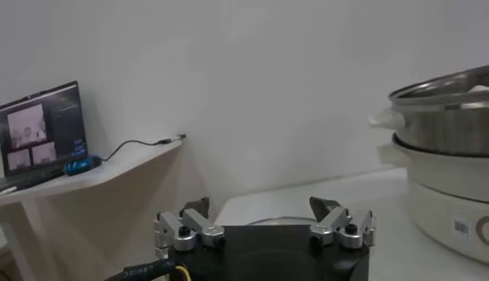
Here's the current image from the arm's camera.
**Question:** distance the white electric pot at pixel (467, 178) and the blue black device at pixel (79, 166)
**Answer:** 666 mm

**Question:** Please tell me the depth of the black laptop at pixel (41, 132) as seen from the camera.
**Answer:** 811 mm

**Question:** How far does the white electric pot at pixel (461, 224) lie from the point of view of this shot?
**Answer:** 308 mm

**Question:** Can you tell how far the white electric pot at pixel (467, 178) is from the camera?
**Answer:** 287 mm

